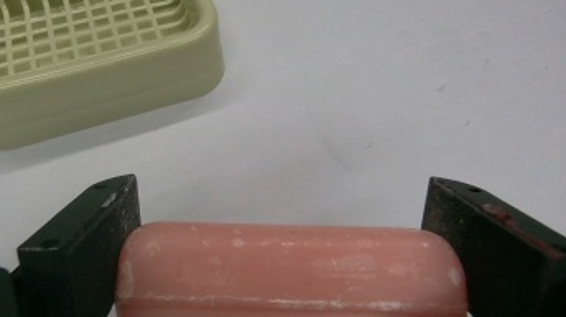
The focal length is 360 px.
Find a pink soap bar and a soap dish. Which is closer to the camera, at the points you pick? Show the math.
Pink soap bar: at (234, 289), depth ≈ 7.3 cm
Soap dish: at (56, 55), depth ≈ 16.4 cm
Comparison: 7.3 < 16.4
Closer to the camera: pink soap bar
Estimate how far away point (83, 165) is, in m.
0.156
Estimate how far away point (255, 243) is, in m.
0.077
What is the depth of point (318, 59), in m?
0.188
